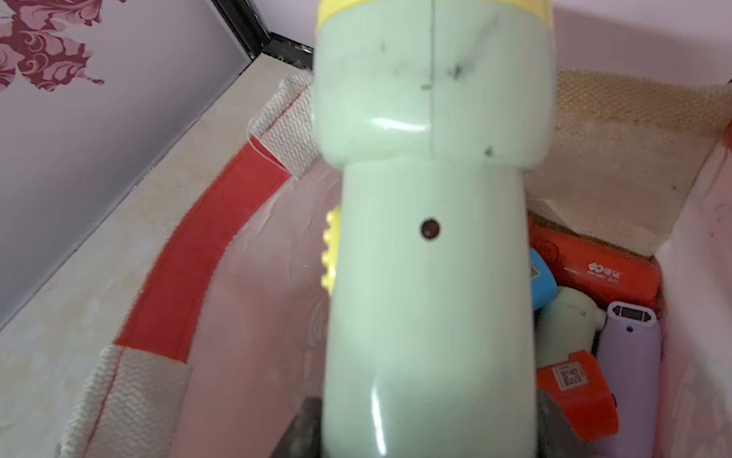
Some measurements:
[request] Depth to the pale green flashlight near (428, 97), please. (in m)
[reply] 0.075 metres
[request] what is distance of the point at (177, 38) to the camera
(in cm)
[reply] 60.5 centimetres
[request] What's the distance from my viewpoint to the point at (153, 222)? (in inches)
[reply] 21.7 inches
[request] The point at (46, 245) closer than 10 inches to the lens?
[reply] no
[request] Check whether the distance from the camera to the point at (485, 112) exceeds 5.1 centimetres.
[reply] yes
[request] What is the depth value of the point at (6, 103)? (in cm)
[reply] 51.8 centimetres
